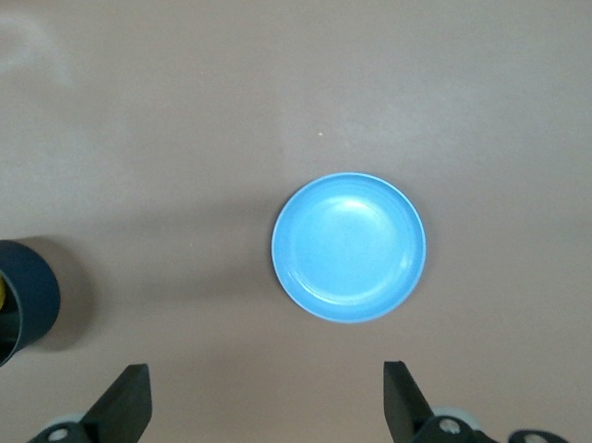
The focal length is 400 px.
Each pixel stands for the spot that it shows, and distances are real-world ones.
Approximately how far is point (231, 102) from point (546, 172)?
0.413 meters

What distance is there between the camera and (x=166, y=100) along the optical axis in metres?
0.523

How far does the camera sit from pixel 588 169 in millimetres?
499

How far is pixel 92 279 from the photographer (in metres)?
0.564

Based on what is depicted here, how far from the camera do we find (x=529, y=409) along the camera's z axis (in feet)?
1.793

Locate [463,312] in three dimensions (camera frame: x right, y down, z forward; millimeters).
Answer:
(226, 124, 535)

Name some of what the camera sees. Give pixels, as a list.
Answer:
- pot (9, 305)

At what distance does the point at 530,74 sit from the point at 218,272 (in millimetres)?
475

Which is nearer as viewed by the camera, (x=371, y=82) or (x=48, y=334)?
(x=371, y=82)

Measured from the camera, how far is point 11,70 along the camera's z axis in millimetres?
532

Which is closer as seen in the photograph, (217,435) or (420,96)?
(420,96)

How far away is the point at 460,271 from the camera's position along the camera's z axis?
0.527 m

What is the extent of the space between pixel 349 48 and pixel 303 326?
373 millimetres

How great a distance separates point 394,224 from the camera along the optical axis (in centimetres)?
51.4

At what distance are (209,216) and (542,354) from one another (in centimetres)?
49.1

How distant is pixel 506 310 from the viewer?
0.530 meters

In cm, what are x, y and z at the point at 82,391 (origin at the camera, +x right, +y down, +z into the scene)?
(-32.3, 25.7, 58.9)
